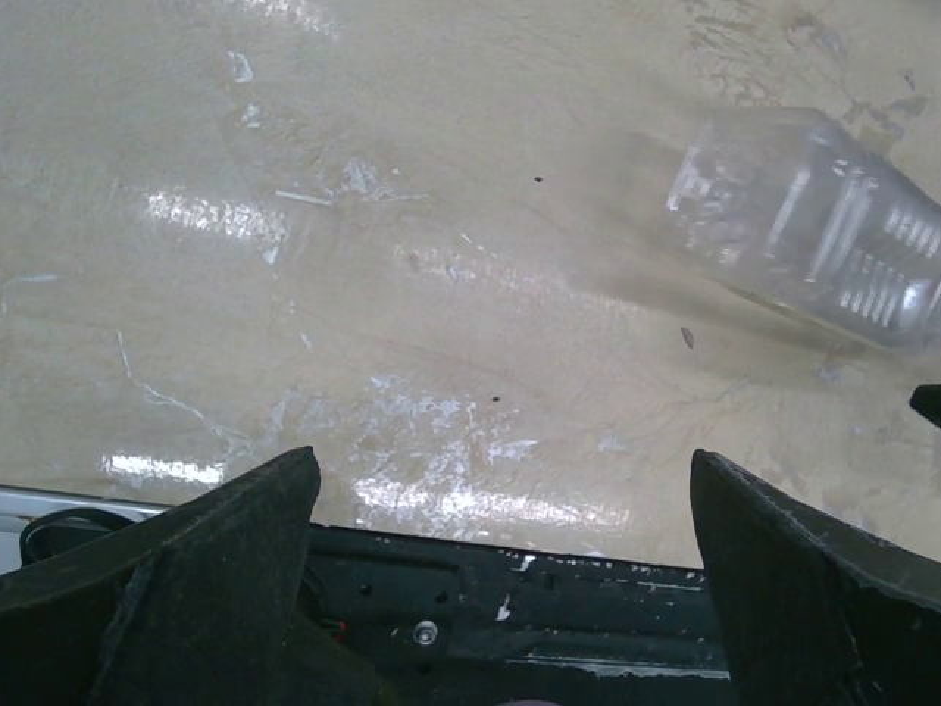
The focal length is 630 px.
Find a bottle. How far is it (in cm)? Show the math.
Position in the image: (810, 227)
Opposite edges: (796, 312), (862, 147)
Apparent size = sqrt((862 - 796)^2 + (312 - 147)^2) = 178 px
True size ≈ 8.0 cm
Depth = focal length * true size / apparent size = 630 * 8.0 / 178 = 28.3 cm
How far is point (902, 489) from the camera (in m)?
0.448
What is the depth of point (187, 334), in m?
0.297
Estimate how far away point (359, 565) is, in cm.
32.8
